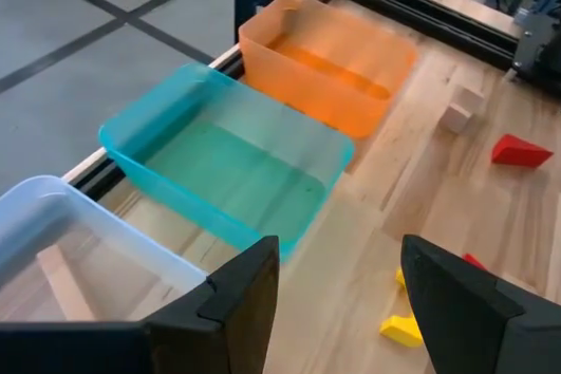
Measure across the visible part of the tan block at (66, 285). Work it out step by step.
Actual span ≈ 1.7 cm
Endpoints: (53, 292), (75, 281)
Apparent span = √((75 - 53)² + (292 - 281)²) = 25 px
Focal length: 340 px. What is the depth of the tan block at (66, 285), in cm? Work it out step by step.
Distance from the camera = focal length × actual span / apparent span = 340 × 1.7 / 25 = 23.1 cm
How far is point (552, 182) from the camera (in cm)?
41.6
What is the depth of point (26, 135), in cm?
129.1
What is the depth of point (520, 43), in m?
0.54
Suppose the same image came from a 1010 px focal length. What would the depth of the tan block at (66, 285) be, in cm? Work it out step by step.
Distance from the camera = focal length × actual span / apparent span = 1010 × 1.7 / 25 = 68.7 cm
